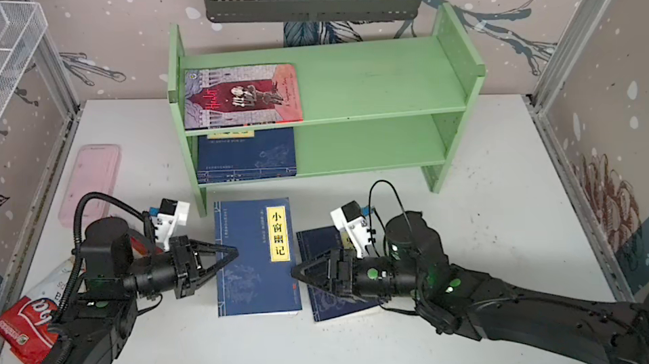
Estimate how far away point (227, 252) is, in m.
0.763
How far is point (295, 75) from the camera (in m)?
0.881
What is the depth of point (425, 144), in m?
0.975
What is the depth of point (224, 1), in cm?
93.9
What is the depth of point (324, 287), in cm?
70.7
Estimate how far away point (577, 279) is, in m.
0.927
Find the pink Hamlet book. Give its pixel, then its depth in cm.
(217, 96), 84.2 cm
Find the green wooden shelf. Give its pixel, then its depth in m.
(383, 103), 0.861 m
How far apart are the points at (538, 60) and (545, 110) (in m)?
0.145
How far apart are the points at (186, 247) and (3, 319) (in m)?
0.399
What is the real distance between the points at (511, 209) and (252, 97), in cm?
60.1
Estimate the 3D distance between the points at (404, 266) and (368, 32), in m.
0.636
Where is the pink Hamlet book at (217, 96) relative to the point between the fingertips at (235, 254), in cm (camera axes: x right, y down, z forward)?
-3.7, -25.6, 7.0
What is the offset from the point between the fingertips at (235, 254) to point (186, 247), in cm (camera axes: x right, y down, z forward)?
-6.7, -2.3, -5.2
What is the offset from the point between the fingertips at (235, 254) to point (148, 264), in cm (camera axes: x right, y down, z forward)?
-11.9, 0.0, -6.3
